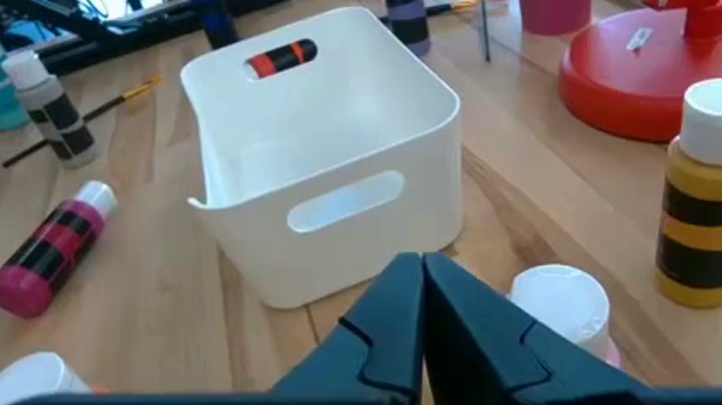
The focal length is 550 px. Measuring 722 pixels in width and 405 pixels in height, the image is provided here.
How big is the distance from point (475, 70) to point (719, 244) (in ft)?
0.89

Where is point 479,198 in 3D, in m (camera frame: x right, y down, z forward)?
(0.071, -0.003, 0.332)

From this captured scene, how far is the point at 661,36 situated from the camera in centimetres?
37.0

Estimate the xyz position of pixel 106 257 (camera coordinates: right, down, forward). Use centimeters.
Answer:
(-16.9, 3.6, 37.5)

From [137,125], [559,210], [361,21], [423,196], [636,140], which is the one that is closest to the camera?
[423,196]

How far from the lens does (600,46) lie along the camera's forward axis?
38.1cm

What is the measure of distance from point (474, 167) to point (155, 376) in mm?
220

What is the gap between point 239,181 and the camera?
40.1 centimetres

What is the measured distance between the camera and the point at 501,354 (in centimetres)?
6.7

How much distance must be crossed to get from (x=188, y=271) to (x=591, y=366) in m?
0.31

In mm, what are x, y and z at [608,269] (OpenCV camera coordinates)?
(121, 33, 268)

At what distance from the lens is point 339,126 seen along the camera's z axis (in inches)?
16.89

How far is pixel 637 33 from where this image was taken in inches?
15.01

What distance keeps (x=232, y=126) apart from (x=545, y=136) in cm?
22.7

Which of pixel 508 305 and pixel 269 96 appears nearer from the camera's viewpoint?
pixel 508 305

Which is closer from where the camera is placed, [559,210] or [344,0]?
[559,210]

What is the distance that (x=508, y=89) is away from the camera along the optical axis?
0.42m

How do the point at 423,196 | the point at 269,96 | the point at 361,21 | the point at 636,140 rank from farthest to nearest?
the point at 269,96
the point at 361,21
the point at 636,140
the point at 423,196

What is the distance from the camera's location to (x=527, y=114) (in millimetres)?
386

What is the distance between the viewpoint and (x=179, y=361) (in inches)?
11.49

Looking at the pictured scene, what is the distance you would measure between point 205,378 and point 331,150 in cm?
18.7

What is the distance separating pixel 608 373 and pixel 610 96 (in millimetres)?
316
